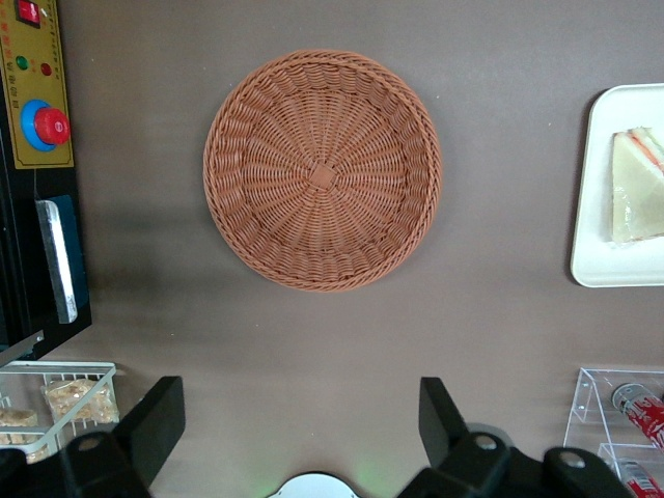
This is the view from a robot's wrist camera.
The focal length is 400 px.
Tell me how the hand must move, in its own frame, to be at the basket at pixel (x=324, y=168).
(1) right by 0 cm, then down by 10 cm, then forward by 39 cm (2) right by 0 cm, then up by 10 cm, then forward by 39 cm
2

